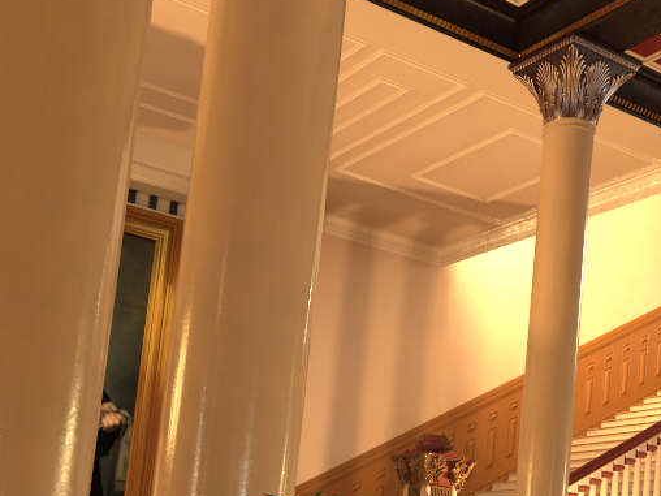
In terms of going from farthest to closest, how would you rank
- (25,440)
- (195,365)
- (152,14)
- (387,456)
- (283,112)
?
(387,456)
(152,14)
(283,112)
(195,365)
(25,440)

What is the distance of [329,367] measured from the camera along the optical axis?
1271 centimetres

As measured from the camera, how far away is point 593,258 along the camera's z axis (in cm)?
1530

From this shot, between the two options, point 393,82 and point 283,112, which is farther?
point 393,82

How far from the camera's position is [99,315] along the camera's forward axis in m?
1.66

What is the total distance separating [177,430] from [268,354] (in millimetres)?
279

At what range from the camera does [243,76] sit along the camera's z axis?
2.90 metres

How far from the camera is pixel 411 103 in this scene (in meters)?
10.2

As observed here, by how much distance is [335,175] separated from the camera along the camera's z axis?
12.0 meters

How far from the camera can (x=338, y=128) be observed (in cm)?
1083

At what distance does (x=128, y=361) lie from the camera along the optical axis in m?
11.2

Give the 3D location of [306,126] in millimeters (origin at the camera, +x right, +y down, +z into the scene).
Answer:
(-64, -290, 2895)

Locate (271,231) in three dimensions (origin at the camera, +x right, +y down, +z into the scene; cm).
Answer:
(-14, -4, 278)

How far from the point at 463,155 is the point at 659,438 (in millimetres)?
3303

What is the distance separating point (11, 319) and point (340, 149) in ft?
32.3

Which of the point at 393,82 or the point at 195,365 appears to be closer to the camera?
the point at 195,365

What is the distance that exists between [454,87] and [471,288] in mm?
4602

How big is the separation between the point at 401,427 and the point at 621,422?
3267 millimetres

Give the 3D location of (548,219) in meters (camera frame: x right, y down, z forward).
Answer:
(1.49, -0.19, 7.92)

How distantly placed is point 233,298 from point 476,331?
1147 centimetres

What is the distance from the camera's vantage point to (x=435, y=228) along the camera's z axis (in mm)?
13195

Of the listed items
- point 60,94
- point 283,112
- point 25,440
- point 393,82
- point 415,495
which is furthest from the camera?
point 393,82

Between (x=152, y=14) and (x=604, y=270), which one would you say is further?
(x=604, y=270)
